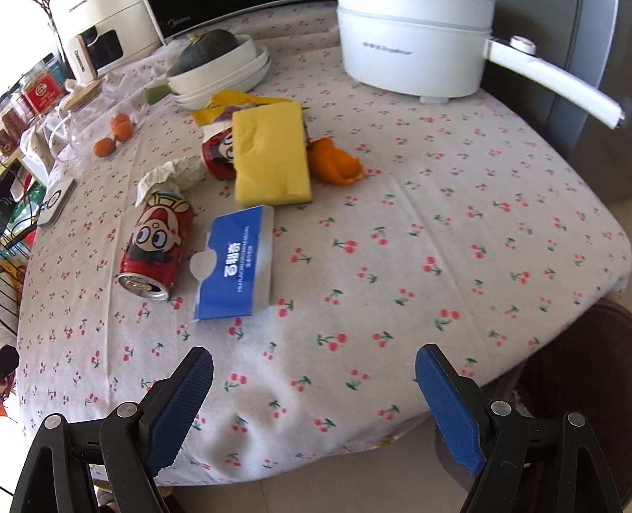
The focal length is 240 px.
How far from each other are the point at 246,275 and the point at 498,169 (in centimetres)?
25.0

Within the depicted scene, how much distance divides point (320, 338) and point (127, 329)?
178 mm

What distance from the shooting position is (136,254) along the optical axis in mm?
184

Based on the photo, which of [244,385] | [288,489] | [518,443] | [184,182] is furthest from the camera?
[288,489]

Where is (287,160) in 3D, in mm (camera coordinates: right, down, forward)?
(-22, -85, 217)

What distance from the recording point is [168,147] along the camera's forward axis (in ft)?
1.18

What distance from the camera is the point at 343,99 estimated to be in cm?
31.6

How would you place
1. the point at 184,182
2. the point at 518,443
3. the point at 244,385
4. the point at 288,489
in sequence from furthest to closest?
the point at 288,489
the point at 184,182
the point at 244,385
the point at 518,443

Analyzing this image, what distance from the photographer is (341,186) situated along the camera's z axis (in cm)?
24.0

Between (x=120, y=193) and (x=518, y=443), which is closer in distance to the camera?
(x=518, y=443)

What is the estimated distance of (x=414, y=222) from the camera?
20.9 centimetres

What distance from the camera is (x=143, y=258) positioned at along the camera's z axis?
185mm

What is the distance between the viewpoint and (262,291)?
191mm

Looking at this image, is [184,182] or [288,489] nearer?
[184,182]

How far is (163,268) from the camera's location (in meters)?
0.19

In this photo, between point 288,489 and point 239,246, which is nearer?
point 239,246

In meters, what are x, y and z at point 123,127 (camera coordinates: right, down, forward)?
(-0.355, -0.251, 0.375)

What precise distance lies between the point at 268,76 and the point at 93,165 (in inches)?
14.48

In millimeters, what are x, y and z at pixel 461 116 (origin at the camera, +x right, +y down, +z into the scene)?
(178, -175, 261)

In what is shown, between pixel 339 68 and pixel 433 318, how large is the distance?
425mm

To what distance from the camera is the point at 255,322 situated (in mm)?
195

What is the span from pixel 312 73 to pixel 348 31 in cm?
13.3

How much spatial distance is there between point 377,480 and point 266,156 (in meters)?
0.52
